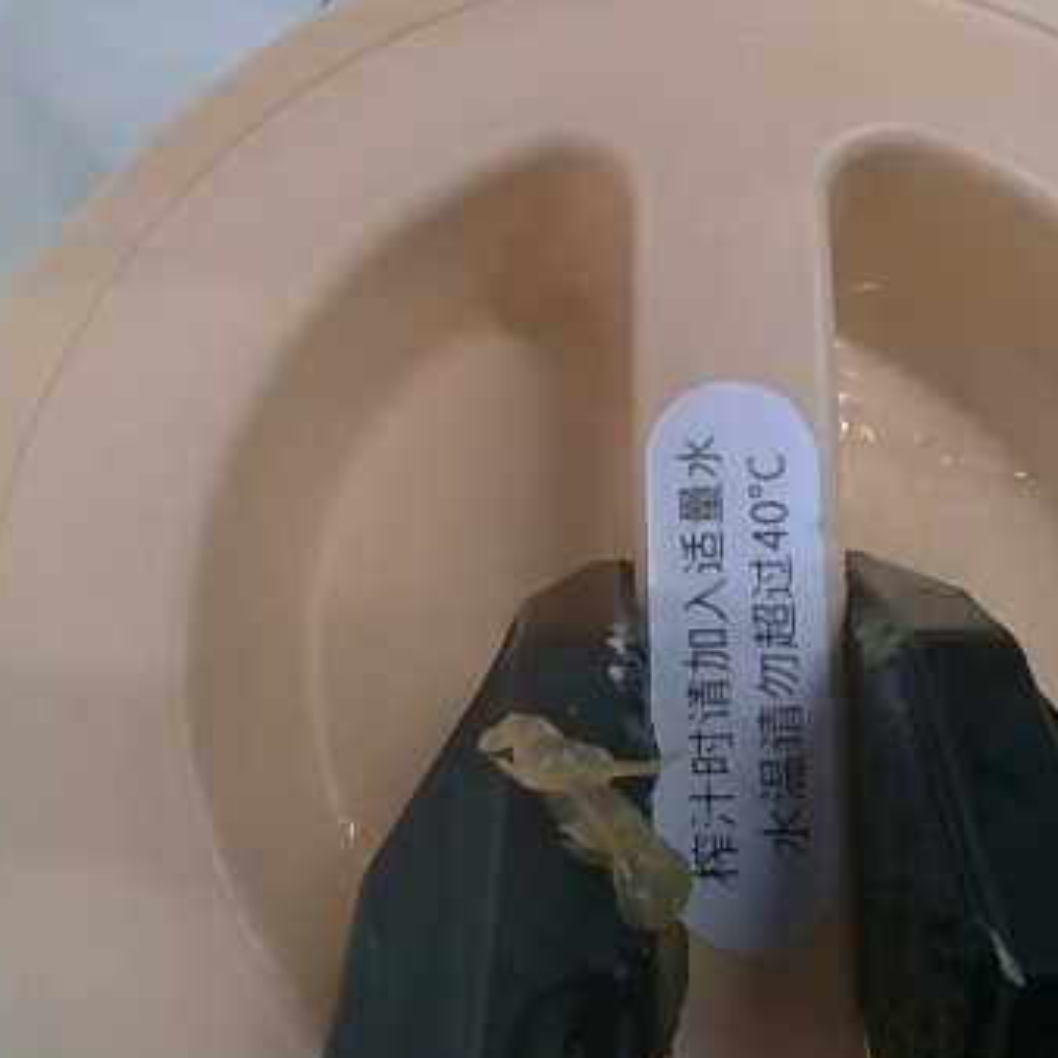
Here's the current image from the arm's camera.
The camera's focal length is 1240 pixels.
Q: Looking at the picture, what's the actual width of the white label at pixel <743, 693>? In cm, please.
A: 1.3 centimetres
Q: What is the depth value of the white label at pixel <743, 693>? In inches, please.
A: 3.4 inches
